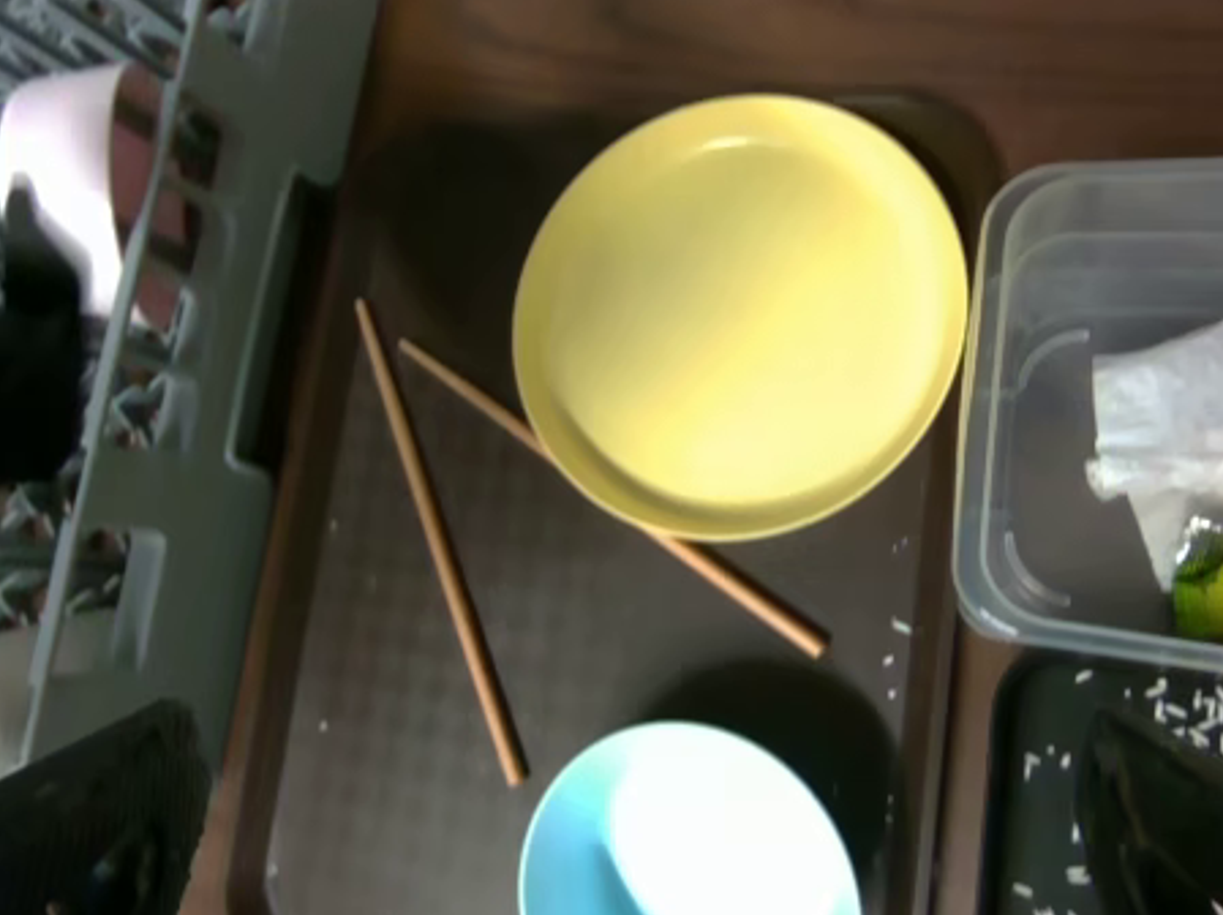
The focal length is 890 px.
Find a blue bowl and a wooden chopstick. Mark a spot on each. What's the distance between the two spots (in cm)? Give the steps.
Blue bowl: pixel (682, 848), depth ≈ 34.0 cm
Wooden chopstick: pixel (478, 654), depth ≈ 38.3 cm
Offset in the image plane ≈ 10.8 cm
Depth offset = 38.3 - 34.0 = 4.3 cm
Total distance = √(offset in the image plane² + depth offset²) = √(10.8² + 4.3²) = 11.6 cm
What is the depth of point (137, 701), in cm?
38.1
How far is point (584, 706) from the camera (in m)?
0.37
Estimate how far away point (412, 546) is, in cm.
40.6
